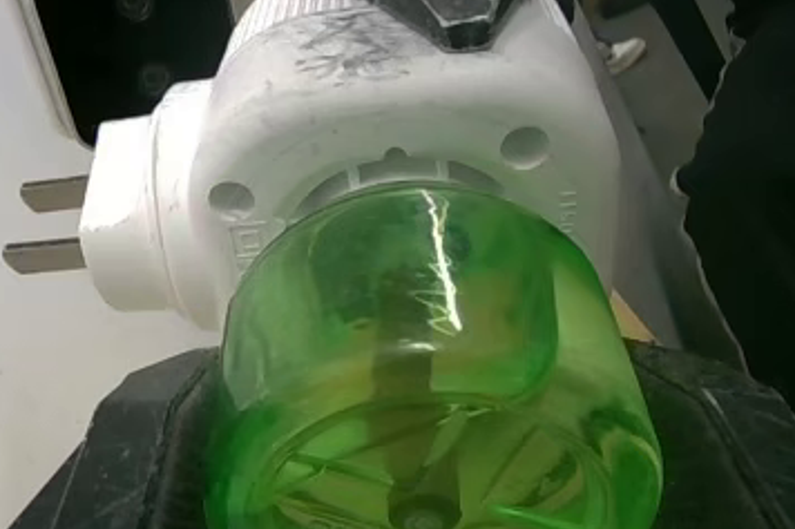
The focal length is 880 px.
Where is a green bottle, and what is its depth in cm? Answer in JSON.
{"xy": [436, 460], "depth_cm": 7.8}
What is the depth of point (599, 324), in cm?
7.9
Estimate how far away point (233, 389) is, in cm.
8.1
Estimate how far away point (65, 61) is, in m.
0.171
